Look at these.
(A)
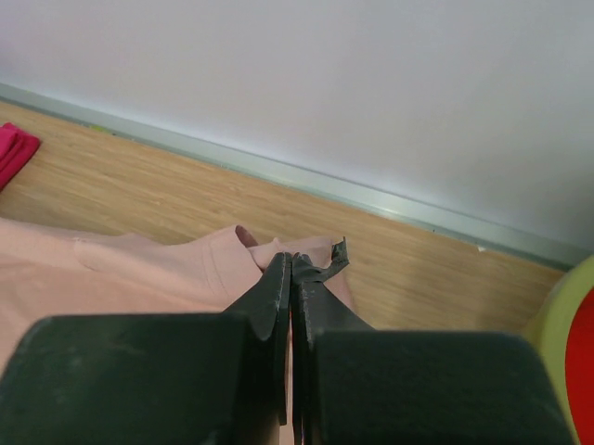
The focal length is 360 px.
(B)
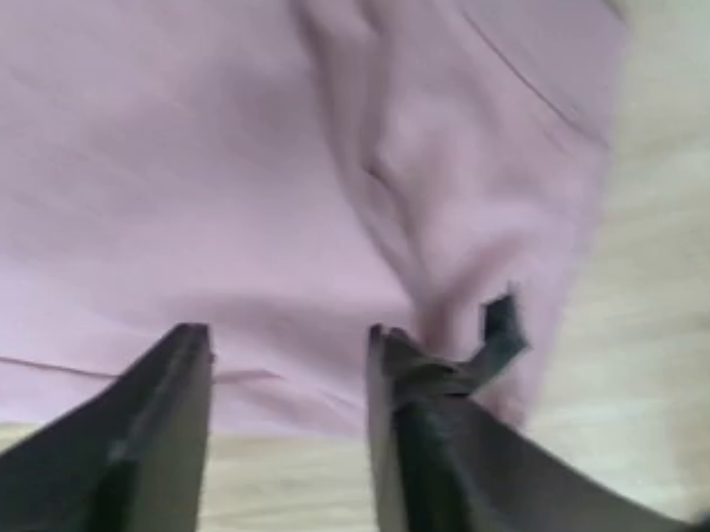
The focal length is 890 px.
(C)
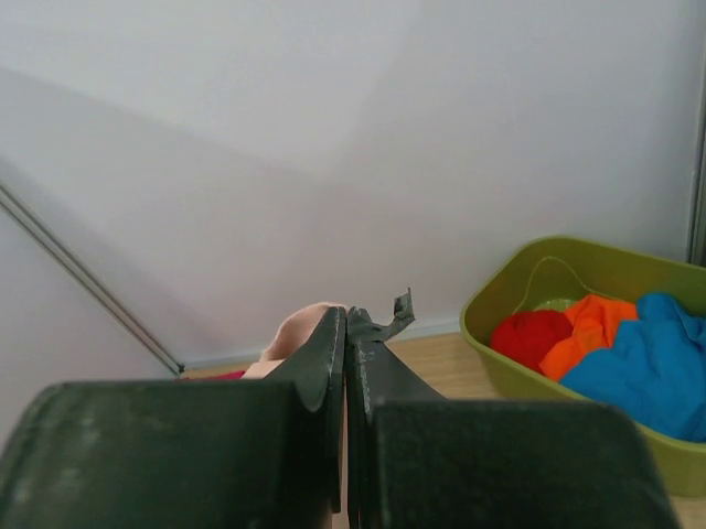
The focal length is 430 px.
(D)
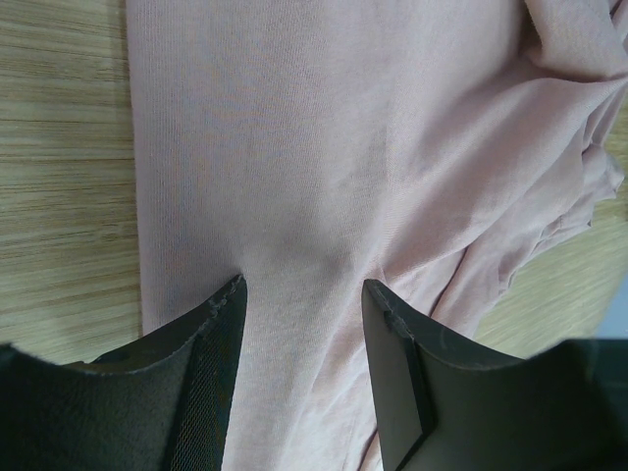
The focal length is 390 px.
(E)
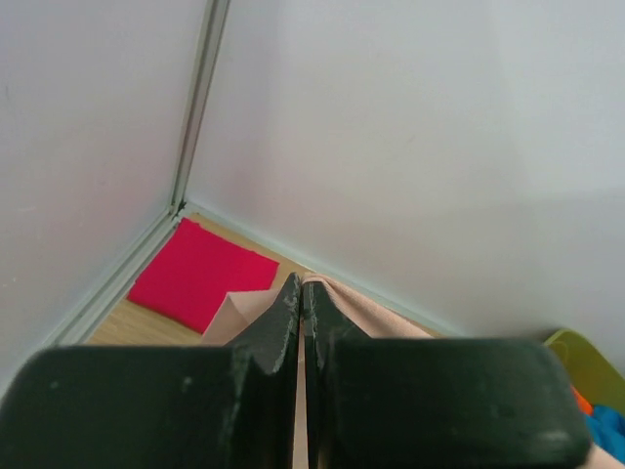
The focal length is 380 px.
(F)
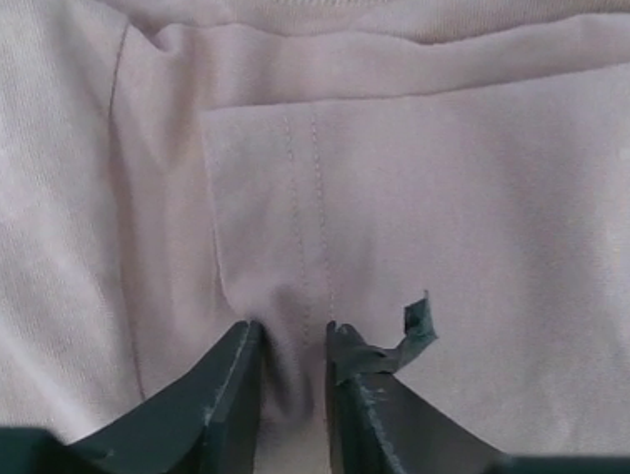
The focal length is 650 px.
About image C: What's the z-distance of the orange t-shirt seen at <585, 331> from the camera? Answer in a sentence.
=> The camera is 0.71 meters from the orange t-shirt seen at <585, 331>.
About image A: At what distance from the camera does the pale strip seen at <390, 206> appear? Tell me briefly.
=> Estimated at 0.38 meters.
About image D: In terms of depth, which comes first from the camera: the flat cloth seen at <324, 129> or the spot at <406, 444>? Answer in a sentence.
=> Pretty sure it's the spot at <406, 444>.
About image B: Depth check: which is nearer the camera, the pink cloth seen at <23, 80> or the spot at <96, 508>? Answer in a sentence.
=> I'd say the spot at <96, 508>.
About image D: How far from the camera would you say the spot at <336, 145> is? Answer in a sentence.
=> It's about 0.14 meters away.
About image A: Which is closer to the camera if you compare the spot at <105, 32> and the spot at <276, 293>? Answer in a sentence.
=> The spot at <276, 293> is in front.
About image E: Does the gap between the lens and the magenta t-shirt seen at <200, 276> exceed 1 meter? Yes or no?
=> no
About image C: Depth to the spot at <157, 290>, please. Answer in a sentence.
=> It's 0.99 meters away.
